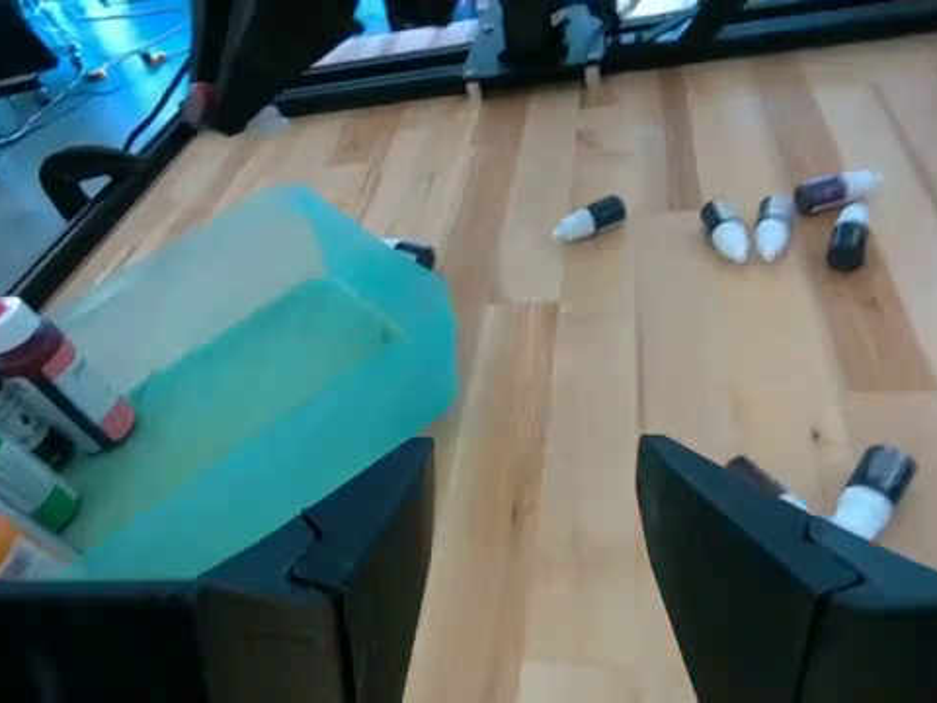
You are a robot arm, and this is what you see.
Are the robot's fingers to the right of the small dark food coloring bottle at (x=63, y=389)? (yes/no) Answer: yes
Would a 300 mm advance along the gripper axis move the fingertips beyond the level of the small dark food coloring bottle? (yes/no) Answer: yes
